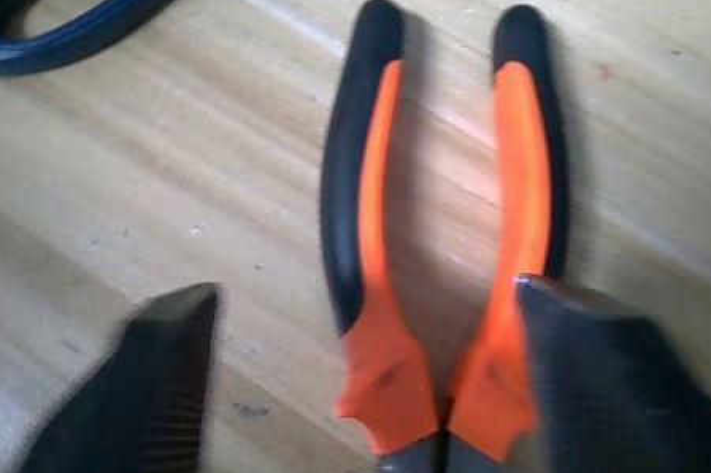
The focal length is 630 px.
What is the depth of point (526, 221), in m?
0.134
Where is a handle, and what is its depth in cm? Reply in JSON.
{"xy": [388, 394], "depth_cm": 12.4}
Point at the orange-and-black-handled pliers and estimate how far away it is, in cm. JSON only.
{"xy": [437, 462], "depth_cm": 12.3}
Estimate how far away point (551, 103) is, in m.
0.142
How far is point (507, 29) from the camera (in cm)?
15.3
